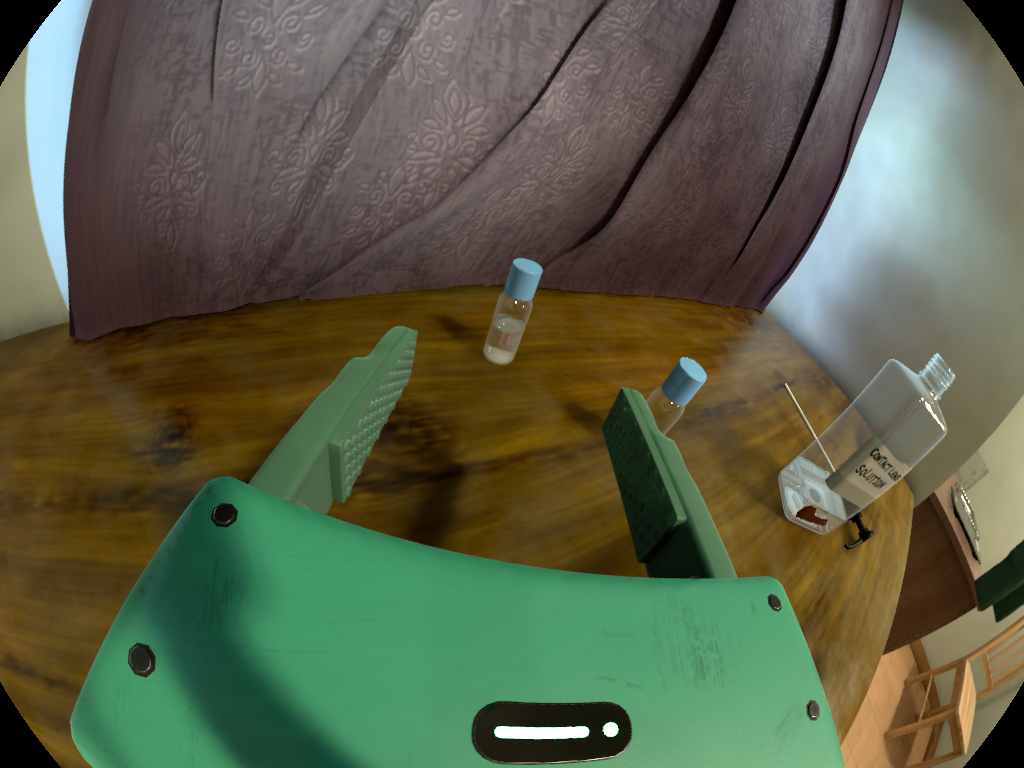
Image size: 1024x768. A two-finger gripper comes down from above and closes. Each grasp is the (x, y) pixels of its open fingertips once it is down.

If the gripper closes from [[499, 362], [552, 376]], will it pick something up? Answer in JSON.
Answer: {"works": false, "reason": "finger_hits_object"}

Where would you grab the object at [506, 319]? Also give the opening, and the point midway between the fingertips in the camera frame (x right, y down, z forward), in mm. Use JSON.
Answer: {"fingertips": [[474, 339], [527, 357]], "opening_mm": 48, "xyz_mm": [-10, -31, 305]}

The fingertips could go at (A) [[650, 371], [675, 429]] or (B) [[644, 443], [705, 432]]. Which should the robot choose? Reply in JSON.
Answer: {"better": "A", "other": "misses"}

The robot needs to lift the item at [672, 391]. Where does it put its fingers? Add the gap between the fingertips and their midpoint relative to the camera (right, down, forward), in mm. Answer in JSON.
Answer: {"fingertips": [[645, 380], [693, 419]], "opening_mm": 44, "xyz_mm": [111, 11, 235]}

